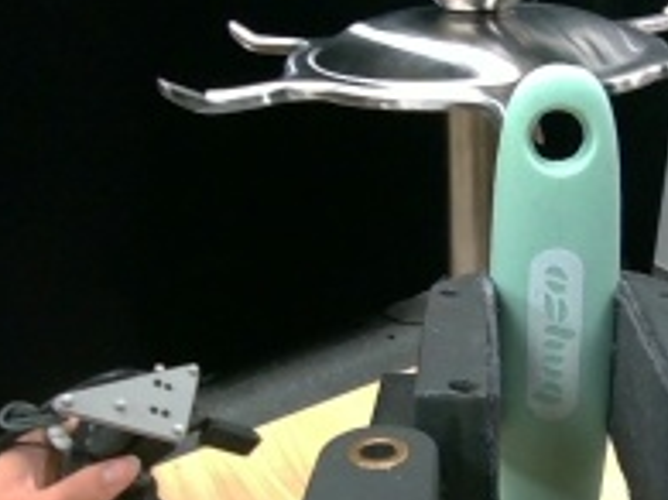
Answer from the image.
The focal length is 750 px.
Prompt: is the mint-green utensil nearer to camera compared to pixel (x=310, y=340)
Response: Yes

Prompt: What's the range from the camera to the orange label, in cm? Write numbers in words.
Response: Not in view

